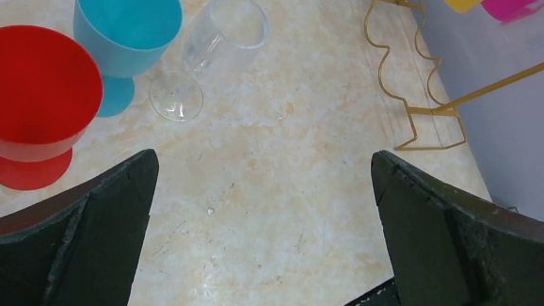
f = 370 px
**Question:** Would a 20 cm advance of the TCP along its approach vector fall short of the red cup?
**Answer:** No.

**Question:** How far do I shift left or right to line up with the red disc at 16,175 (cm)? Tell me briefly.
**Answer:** 23.5 cm to the left or so.

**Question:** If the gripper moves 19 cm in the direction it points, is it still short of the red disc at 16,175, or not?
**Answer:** No.

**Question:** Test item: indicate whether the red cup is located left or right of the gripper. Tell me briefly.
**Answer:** My answer: left.

